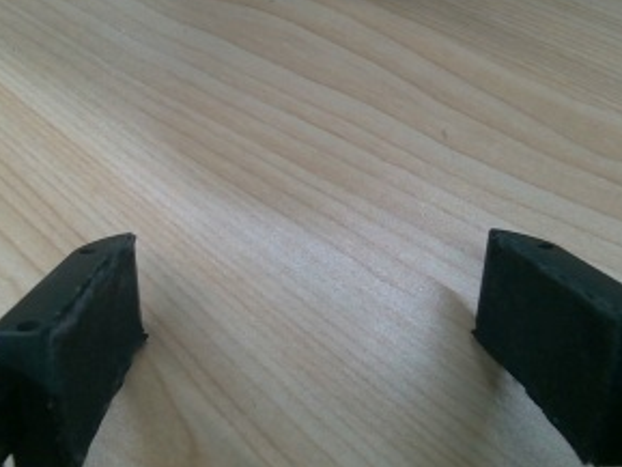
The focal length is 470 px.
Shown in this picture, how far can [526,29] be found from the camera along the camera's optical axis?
15.8 cm

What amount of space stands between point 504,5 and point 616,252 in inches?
3.67

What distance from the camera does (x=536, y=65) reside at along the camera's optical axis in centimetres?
15.0

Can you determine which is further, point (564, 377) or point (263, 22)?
point (263, 22)

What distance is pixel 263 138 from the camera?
0.129 m

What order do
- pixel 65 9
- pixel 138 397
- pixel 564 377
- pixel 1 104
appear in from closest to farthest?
pixel 564 377, pixel 138 397, pixel 1 104, pixel 65 9

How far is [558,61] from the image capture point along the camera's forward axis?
5.96 inches

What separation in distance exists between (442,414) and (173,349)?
0.058 metres

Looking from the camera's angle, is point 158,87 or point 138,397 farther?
point 158,87

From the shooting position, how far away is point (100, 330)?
0.069m

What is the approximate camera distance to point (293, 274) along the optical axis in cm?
11.1

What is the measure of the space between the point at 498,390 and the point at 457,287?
24 millimetres

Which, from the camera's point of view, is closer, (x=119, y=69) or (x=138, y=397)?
(x=138, y=397)

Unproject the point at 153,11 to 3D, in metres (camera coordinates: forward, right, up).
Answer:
(0.152, -0.053, 0.075)

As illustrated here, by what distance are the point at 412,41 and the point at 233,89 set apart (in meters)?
0.060

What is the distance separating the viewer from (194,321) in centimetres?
10.3

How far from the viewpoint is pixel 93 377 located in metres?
0.067

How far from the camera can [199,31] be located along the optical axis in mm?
149

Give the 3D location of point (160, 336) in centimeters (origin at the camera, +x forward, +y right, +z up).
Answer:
(10.1, -3.3, -2.3)

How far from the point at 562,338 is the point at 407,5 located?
128 millimetres

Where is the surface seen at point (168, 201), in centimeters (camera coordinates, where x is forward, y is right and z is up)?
(11.8, -3.7, 0.8)

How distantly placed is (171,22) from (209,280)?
0.307 ft

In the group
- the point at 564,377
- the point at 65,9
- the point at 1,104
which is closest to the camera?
the point at 564,377
